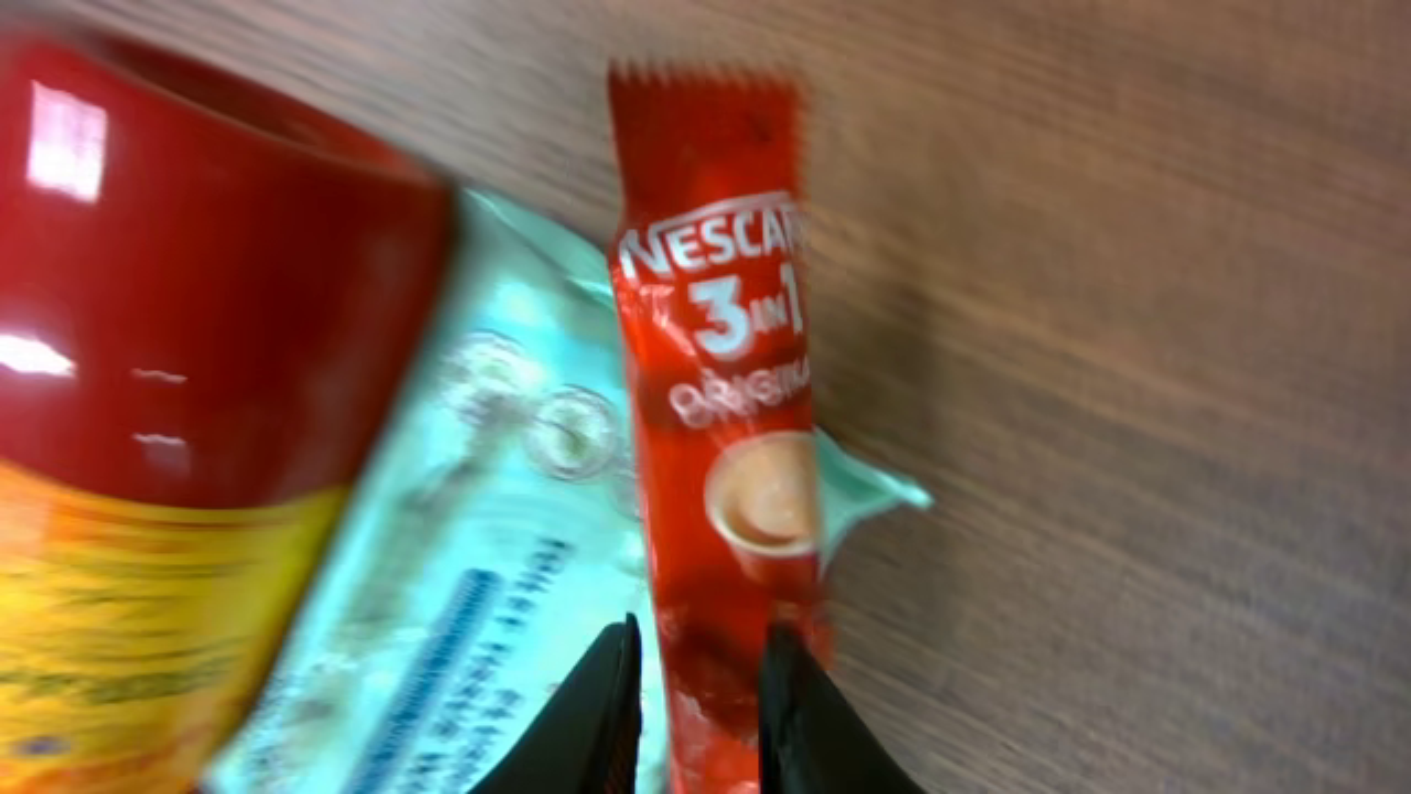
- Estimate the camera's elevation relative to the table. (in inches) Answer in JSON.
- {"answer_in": 5.2}
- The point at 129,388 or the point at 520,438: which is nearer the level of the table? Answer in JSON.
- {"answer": "point at 520,438"}
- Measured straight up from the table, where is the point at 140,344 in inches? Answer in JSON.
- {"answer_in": 2.3}
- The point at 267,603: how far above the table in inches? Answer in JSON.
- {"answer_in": 1.6}
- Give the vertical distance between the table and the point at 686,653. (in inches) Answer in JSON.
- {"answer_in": 1.6}
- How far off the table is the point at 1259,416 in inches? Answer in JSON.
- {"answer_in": 0.0}
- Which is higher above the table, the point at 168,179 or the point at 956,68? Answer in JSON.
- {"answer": "point at 168,179"}
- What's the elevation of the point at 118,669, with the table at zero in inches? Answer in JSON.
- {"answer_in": 1.9}
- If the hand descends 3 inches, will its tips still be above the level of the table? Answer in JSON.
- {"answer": false}
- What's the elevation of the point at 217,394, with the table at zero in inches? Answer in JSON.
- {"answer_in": 2.1}
